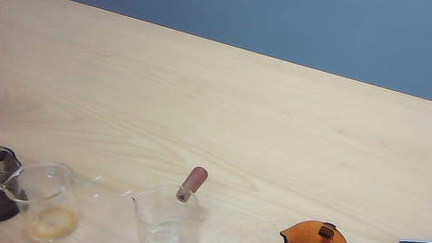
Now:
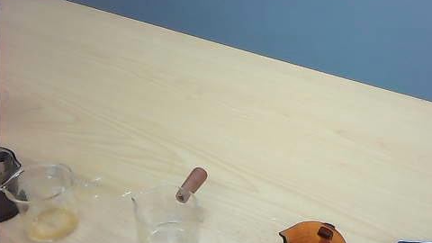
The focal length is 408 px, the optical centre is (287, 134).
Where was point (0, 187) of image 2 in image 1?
[0, 186]
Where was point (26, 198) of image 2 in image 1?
[26, 197]
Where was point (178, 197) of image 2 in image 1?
[179, 196]
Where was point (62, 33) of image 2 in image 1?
[63, 32]
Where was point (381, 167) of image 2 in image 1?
[382, 167]
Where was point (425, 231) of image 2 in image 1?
[426, 231]
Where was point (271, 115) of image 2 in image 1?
[272, 114]
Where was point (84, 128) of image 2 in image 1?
[84, 127]
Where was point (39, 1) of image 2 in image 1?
[39, 0]
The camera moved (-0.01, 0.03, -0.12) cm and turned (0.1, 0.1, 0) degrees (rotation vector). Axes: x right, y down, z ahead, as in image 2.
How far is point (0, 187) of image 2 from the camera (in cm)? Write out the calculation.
In image 1: (0, 186)
Lens distortion: small
With the camera's turn undone = (0, 186) rotated by (-0.1, -0.1, 0) degrees = (-1, 187)
Disparity in x = -1 - 0 = -1 px, too small to triangulate
Depth by eye: about 43.4 cm
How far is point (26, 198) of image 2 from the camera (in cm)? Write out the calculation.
In image 1: (26, 197)
Lens distortion: small
With the camera's turn undone = (26, 197) rotated by (-0.1, -0.1, 0) degrees = (25, 198)
Disparity in x = 25 - 26 = -1 px, too small to triangulate
Depth by eye: about 44.1 cm
